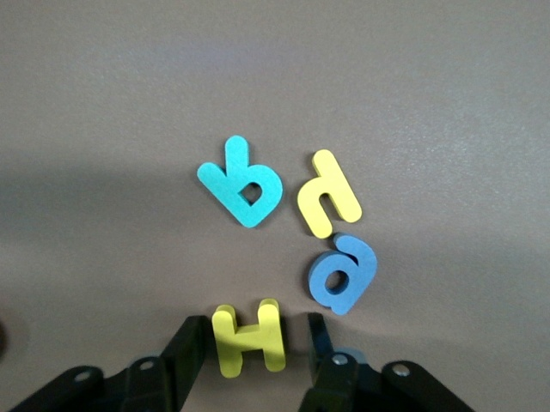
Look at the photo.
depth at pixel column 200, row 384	0.157 m.
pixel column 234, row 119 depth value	0.145 m.
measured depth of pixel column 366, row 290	0.153 m.
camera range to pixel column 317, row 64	0.143 m.
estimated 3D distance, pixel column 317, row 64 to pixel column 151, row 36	0.072 m.
